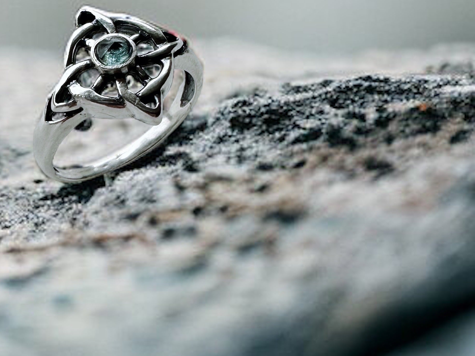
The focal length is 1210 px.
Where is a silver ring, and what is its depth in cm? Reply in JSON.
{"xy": [117, 88], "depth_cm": 13.3}
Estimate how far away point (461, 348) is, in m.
0.09
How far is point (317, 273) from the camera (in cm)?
9.9
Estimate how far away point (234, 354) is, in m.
0.10
